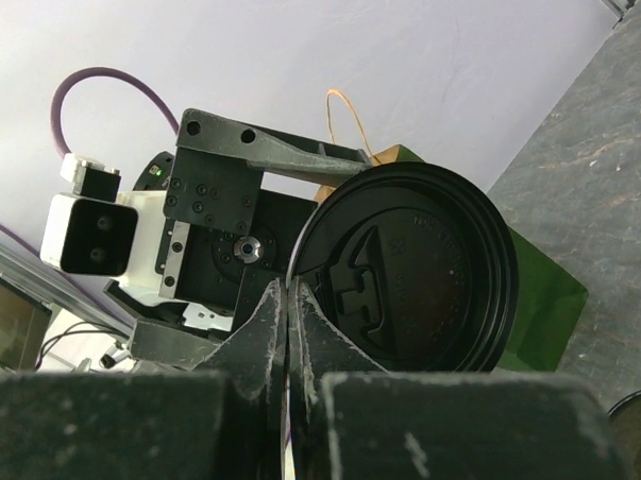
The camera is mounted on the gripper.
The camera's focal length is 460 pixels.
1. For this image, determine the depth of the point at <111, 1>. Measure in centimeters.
72.0cm
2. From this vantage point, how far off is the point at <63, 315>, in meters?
0.792m
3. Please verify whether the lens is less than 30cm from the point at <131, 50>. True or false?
false
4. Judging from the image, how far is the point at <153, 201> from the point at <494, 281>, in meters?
0.188m
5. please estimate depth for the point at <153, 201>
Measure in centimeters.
26.3cm
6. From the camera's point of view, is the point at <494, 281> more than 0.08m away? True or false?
true
